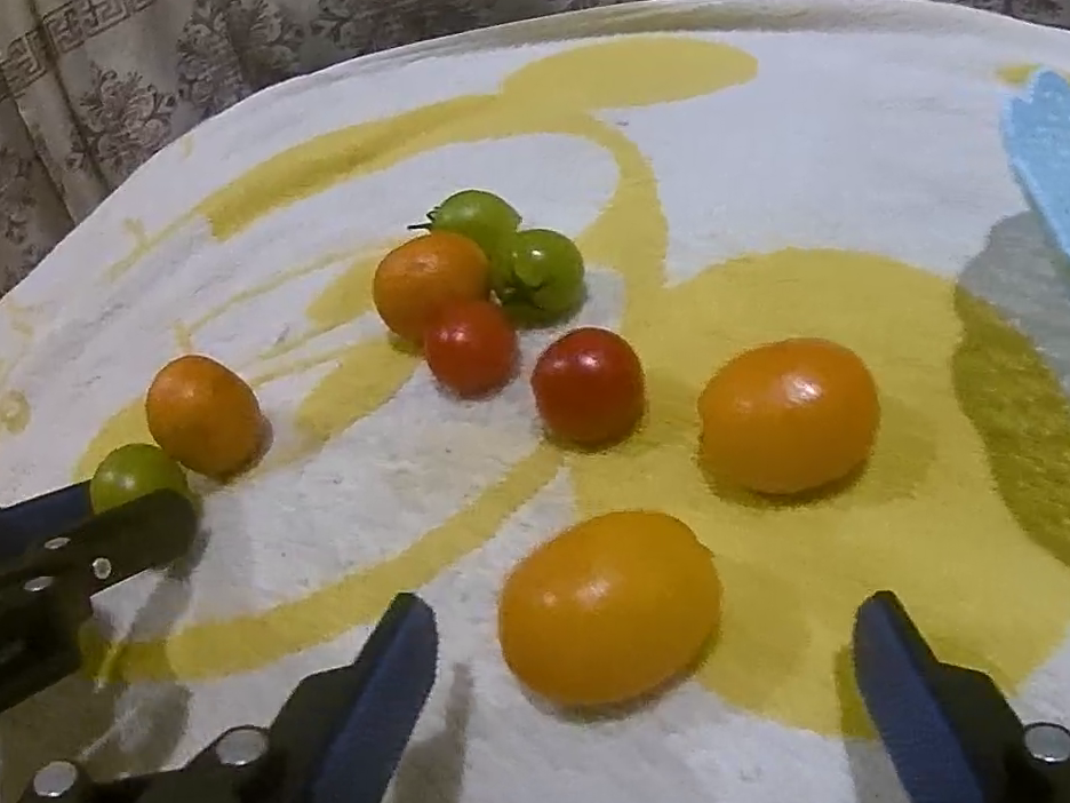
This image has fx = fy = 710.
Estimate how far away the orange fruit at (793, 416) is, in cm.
16.2
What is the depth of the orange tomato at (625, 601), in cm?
13.3
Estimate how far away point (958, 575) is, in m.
0.139
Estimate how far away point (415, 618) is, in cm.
10.8
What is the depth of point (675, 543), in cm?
12.9
